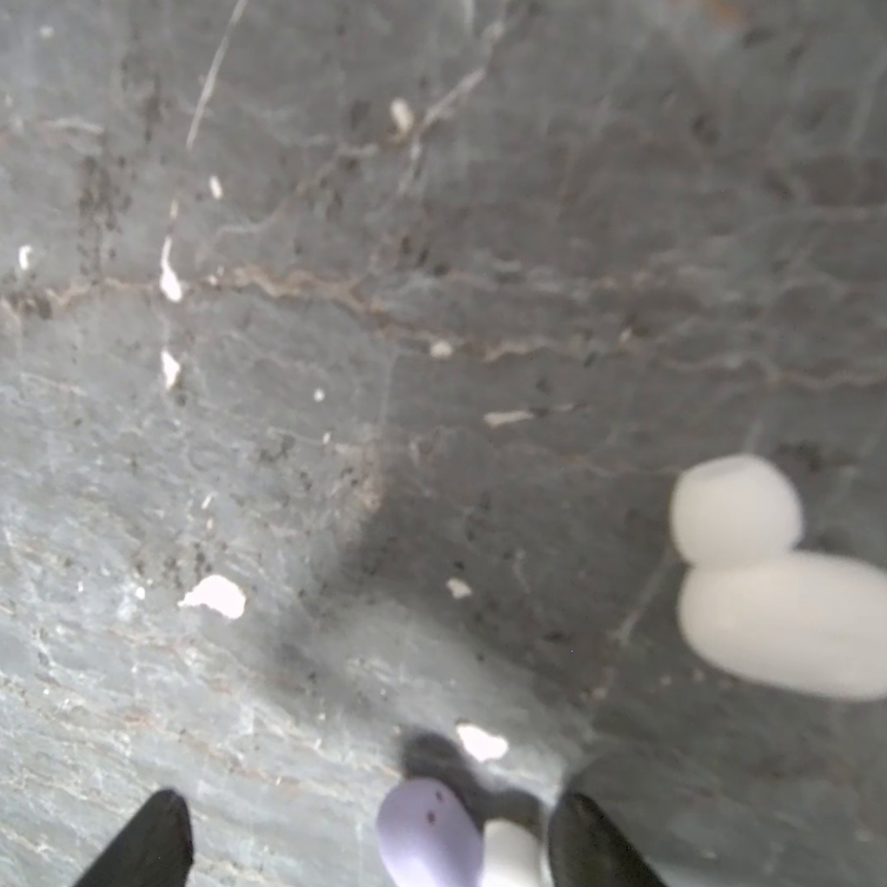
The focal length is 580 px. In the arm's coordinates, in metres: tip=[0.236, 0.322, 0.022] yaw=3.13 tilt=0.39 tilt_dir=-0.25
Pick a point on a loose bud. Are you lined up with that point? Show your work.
Loose bud: at (427, 853)
Going straight down, the gripper lands at: (377, 797)
Offset right in the picture ≈ 0.011 m
Offset up in the picture ≈ -0.002 m
Picture right, in the arm's axes = (cos(yaw), sin(yaw)) = (cos(3.13), sin(3.13)) = (-1.000, 0.012)
Picture up, in the arm's axes = (-sin(yaw), cos(yaw)) = (-0.012, -1.000)
Move = offset right * picture right + offset up * picture up = 0.011 * (-1.000, 0.012) + (-0.002) * (-0.012, -1.000) = (-0.011, 0.002) m
Target = tip + move = (0.236, 0.322) + (-0.011, 0.002) = (0.225, 0.324) m
Length of the move = sqrt((-0.011)^2 + 0.002^2) = 0.011 m
Lined up (within 0.02 m)? 0.011 < 0.02, so yes
